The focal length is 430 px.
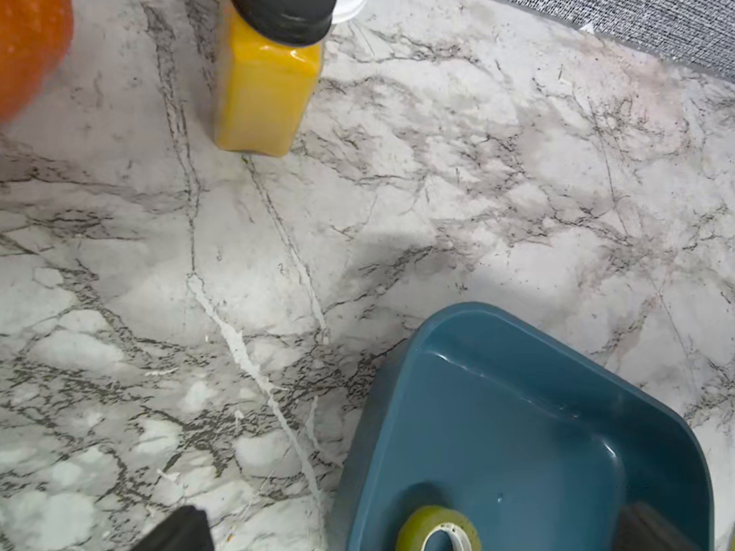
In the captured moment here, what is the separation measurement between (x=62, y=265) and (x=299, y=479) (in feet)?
0.491

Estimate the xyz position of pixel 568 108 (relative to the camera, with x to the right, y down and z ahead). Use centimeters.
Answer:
(18.9, -14.6, 39.3)

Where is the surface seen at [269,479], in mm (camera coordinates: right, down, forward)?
(-49, 98, 227)

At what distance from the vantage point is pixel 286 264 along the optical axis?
0.256m

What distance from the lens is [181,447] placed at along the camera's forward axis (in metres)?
0.216

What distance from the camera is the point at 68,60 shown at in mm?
234

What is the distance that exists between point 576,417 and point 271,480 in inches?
8.55

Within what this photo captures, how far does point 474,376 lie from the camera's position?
0.282 metres

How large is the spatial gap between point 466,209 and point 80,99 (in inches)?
9.31

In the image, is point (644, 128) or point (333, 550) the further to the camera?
point (644, 128)

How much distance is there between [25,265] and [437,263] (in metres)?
0.220

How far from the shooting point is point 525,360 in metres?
0.260

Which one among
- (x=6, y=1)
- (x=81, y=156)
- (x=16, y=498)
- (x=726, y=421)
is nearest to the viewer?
(x=6, y=1)

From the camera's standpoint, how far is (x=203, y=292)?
0.771ft

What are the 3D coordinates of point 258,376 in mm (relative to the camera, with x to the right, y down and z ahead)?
(-56, 51, 236)

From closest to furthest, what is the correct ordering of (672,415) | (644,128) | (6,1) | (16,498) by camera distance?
(6,1)
(16,498)
(672,415)
(644,128)

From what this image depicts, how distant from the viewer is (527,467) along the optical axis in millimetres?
284

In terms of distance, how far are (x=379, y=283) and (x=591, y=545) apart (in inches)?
8.96

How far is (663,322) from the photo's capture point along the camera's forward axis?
38.1cm

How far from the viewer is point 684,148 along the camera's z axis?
463 millimetres

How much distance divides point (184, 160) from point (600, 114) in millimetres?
379

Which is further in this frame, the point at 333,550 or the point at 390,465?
the point at 390,465

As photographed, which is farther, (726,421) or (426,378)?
(726,421)
